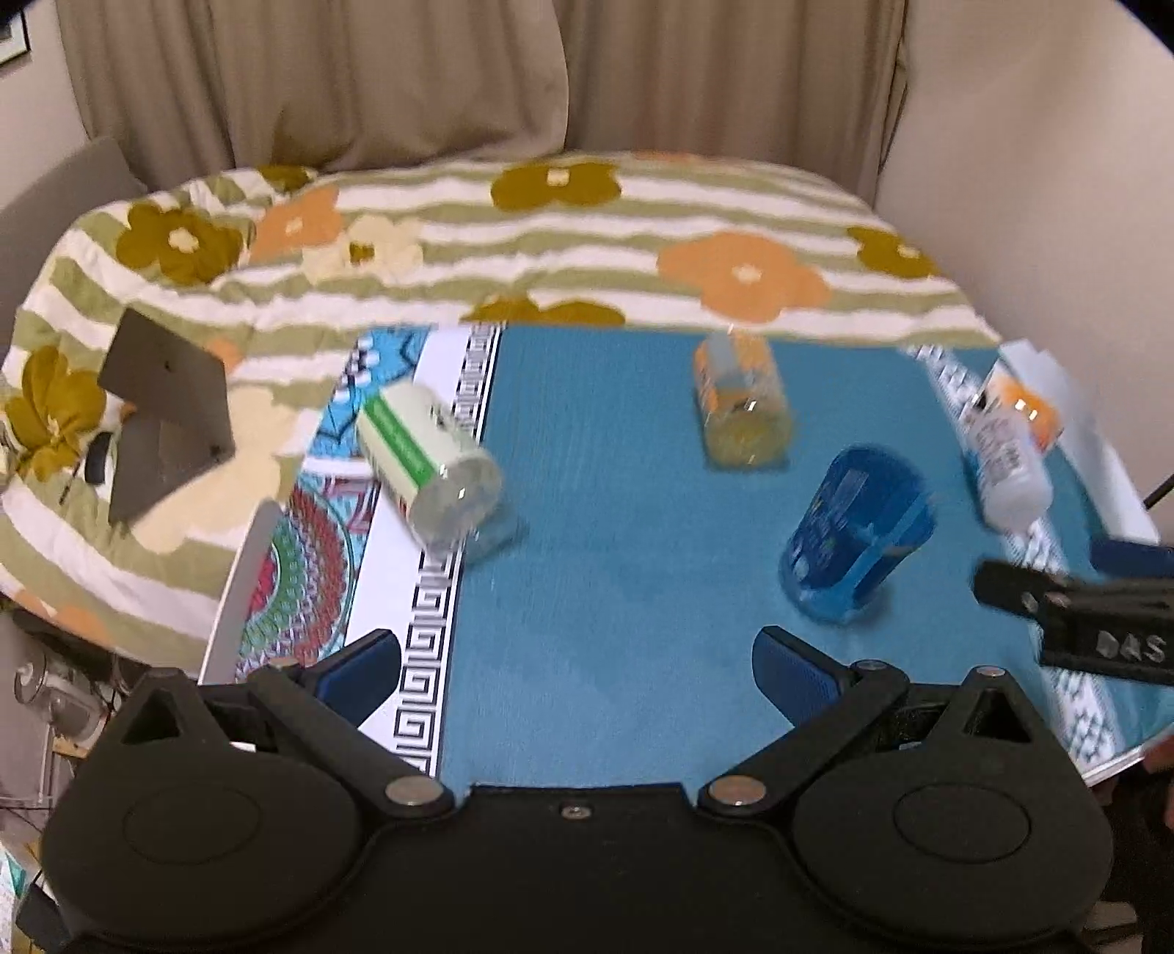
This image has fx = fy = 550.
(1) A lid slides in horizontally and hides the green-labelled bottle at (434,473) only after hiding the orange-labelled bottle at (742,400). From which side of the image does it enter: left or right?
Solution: right
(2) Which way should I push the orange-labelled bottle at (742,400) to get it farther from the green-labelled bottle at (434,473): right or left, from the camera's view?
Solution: right
